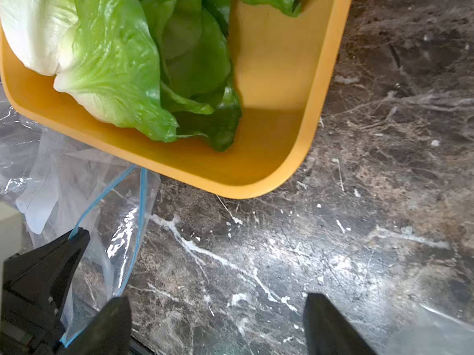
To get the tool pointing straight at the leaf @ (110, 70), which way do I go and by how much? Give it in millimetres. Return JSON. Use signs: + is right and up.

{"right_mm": -70, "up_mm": 54}

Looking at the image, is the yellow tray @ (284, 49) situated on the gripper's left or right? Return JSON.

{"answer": "right"}

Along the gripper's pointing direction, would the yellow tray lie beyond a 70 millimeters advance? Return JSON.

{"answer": true}

